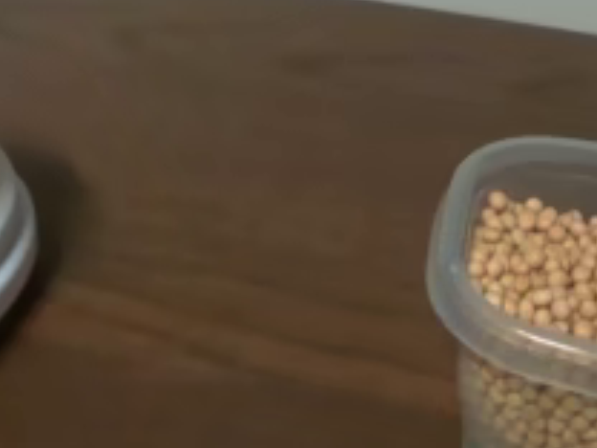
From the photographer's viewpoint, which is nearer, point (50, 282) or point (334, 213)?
point (50, 282)

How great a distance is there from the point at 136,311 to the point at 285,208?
8.5 centimetres

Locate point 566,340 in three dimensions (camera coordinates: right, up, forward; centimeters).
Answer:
(7.2, -3.1, 24.4)

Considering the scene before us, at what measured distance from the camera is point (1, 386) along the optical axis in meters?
0.333

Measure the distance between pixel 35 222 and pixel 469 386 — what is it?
0.208 m

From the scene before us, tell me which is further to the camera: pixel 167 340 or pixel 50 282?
pixel 50 282

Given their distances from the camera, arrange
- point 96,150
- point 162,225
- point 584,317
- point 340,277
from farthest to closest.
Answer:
point 96,150 > point 162,225 > point 340,277 > point 584,317

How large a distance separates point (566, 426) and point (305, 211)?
0.177 m

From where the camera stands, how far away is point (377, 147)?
453 millimetres

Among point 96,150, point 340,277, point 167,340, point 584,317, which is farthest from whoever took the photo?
point 96,150

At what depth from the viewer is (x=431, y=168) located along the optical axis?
17.30 inches

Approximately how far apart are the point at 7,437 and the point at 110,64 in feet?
0.839

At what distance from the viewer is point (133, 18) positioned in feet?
1.864

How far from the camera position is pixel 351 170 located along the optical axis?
1.433ft

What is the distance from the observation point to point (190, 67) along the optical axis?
0.518 meters

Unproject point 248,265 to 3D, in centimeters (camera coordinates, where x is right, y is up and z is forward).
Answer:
(-1.9, -1.6, 38.3)

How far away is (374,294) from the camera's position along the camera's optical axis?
36.7cm

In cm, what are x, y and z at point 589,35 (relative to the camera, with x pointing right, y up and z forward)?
(18.4, 11.8, 56.3)

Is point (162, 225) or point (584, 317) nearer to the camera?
point (584, 317)

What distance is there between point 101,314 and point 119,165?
0.331 ft

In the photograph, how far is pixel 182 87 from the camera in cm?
50.0

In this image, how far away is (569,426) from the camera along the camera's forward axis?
0.861 feet

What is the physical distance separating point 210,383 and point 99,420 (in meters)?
0.038
